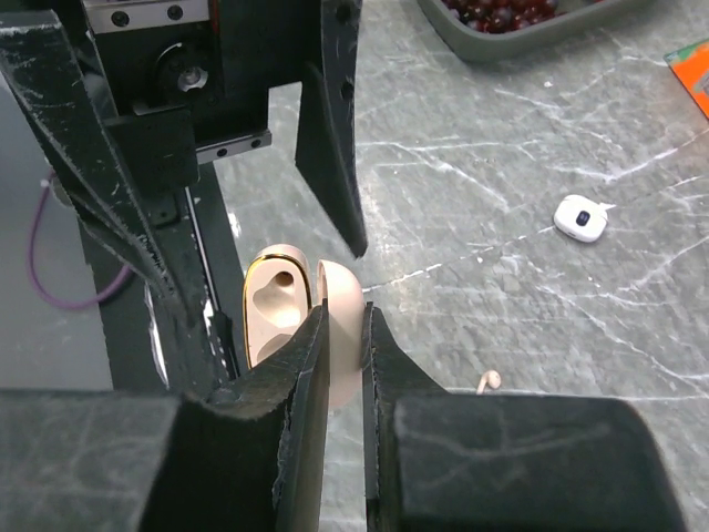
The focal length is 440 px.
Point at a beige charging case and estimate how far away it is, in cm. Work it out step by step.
Pixel: (277, 287)
Edges: (244, 307), (310, 304)
Apparent size = sqrt((310 - 244)^2 + (307 - 304)^2) = 66 px
Real size ≈ 2.3 cm
Distance = focal length * real size / apparent size = 440 * 2.3 / 66 = 15.3 cm
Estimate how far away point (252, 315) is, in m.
0.15
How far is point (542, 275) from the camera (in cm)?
47.8
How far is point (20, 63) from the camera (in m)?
0.14
